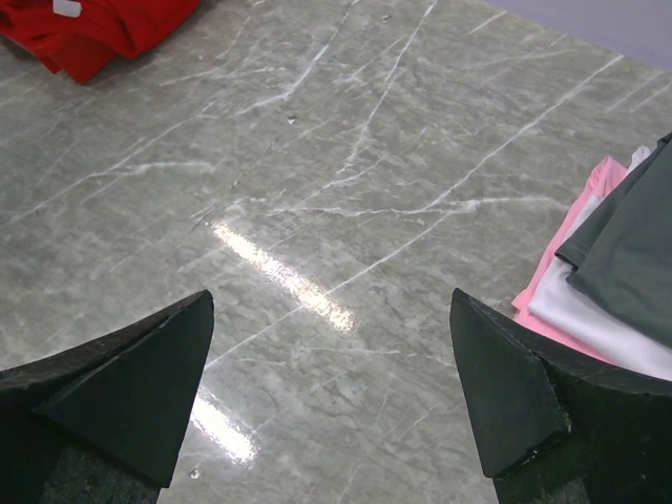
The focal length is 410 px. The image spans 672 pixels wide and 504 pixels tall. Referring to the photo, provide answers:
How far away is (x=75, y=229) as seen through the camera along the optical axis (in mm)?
470

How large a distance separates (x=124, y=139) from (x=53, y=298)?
20.9 cm

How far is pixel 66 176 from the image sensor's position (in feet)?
1.645

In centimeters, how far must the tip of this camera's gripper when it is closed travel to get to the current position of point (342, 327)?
25.0

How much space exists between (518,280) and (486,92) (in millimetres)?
231

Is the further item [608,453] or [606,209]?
[606,209]

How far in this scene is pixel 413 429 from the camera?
13.87 inches

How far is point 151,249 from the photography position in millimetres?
449

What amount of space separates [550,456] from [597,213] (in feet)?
1.129

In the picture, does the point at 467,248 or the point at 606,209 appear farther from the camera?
the point at 467,248

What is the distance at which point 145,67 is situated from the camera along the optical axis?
559 millimetres

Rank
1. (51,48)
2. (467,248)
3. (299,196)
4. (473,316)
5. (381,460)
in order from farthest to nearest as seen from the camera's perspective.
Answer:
1. (51,48)
2. (299,196)
3. (467,248)
4. (381,460)
5. (473,316)

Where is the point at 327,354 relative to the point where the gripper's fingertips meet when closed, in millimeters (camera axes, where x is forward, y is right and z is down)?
(236, -10, 79)

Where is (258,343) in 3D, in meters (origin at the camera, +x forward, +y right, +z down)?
(0.396, -0.082, 0.090)

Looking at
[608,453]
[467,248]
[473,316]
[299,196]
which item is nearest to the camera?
[608,453]

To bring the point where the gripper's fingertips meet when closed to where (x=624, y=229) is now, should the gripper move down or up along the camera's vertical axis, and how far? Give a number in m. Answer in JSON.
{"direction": "up", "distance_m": 0.035}

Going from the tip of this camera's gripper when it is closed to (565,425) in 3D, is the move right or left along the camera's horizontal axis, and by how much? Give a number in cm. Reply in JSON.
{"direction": "right", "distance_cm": 4.4}

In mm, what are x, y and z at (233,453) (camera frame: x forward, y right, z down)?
(361, -97, 179)

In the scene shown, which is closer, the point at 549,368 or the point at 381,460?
the point at 549,368

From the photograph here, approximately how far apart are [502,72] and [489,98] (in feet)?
0.138

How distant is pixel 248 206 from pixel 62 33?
0.314 m

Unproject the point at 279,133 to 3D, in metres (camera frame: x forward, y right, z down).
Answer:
(0.490, -0.076, -0.138)

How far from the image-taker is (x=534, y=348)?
3.61 inches

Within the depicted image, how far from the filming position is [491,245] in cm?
40.8

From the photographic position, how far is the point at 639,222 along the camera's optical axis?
1.124 ft

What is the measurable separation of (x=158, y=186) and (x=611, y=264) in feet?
1.528

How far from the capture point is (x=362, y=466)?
0.346m
